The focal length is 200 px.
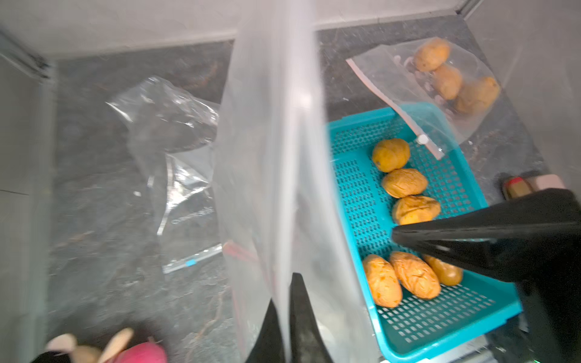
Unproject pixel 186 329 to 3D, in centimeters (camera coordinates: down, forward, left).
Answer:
(24.8, 34.4, 17.5)

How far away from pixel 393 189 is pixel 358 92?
250mm

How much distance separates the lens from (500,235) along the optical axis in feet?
0.378

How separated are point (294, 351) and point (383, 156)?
0.404 meters

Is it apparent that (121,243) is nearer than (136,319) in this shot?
No

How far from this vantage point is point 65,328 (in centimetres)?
32.9

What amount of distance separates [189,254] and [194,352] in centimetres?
14.6

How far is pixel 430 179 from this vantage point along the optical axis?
0.427 m

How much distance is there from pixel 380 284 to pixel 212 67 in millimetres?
555

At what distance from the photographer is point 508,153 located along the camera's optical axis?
0.519 meters

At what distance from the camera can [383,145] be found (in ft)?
1.360

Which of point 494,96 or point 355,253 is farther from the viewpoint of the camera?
point 494,96

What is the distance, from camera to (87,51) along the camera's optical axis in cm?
48.1

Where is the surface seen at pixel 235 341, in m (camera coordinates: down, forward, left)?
(0.268, 0.346, 0.093)

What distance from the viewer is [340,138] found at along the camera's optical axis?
39.6 centimetres

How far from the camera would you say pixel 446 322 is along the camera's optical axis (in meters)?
0.307

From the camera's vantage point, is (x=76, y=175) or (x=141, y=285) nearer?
(x=141, y=285)

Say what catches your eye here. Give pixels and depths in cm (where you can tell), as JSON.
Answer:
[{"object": "clear plastic zipper bag", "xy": [270, 150]}, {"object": "teal perforated plastic basket", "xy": [354, 194], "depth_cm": 43.8}, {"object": "dark grey stone tabletop", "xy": [103, 194], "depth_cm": 38.9}]
